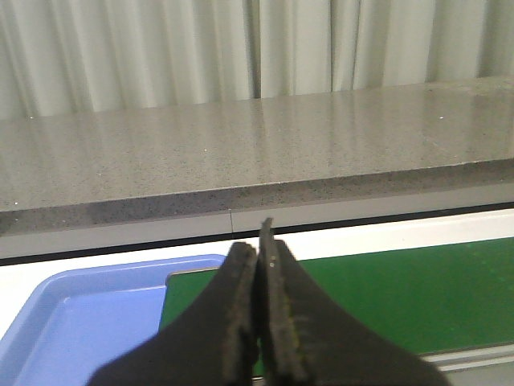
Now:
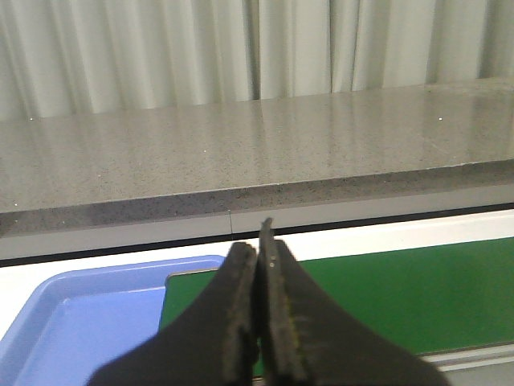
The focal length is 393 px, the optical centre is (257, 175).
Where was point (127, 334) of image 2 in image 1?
[127, 333]
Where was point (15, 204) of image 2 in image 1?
[15, 203]
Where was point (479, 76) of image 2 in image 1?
[479, 75]
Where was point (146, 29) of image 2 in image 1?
[146, 28]
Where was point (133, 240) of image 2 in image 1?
[134, 238]
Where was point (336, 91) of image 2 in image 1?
[336, 90]
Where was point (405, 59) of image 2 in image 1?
[406, 57]
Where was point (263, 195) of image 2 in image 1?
[264, 193]
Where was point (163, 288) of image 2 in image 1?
[163, 287]
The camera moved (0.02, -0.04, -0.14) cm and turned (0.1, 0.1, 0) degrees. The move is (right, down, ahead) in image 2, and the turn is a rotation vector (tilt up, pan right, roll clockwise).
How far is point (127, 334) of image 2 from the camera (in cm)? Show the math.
Match in image 1: (127, 333)
Lens distortion: small
Corrected for the turn = (127, 333) rotated by (-0.1, -0.1, 0) degrees = (126, 334)
Disparity in x = 126 − 127 = -1 px, too small to triangulate
Depth by eye ≈ 47.6 cm
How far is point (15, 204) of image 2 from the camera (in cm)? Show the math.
Match in image 1: (15, 203)
Lens distortion: small
Corrected for the turn = (15, 203) rotated by (-0.1, -0.1, 0) degrees = (14, 204)
Disparity in x = 14 − 15 = -1 px, too small to triangulate
Depth by eye ≈ 61.9 cm
